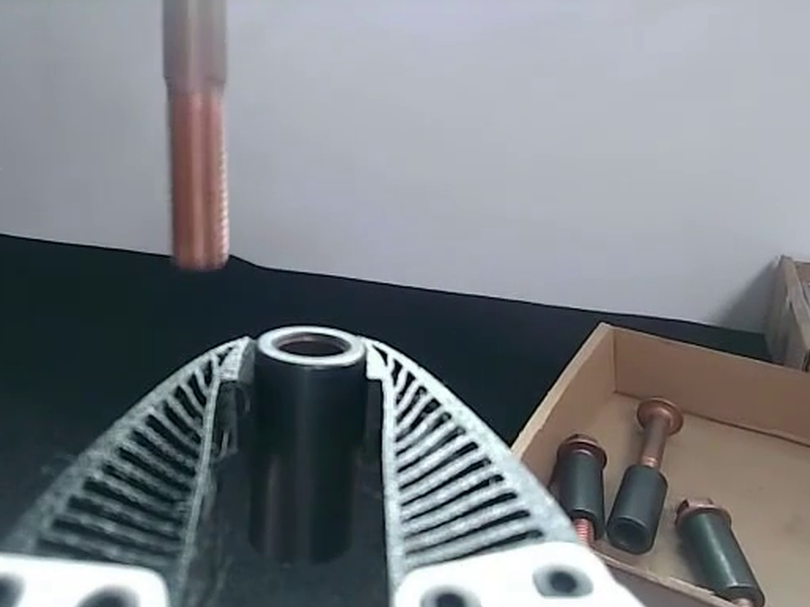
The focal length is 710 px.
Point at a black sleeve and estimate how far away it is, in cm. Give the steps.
Pixel: (305, 441)
Edge pixels: (307, 561), (313, 327)
Apparent span = sqrt((313 - 307)^2 + (561 - 327)^2) = 234 px
Physical span: about 4.0 cm
Distance = focal length * physical span / apparent span = 710 * 4.0 / 234 = 12.1 cm
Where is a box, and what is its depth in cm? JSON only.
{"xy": [755, 397], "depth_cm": 34.8}
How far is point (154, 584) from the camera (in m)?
0.07
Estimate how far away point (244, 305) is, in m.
0.56
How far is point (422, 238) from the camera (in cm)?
53.4
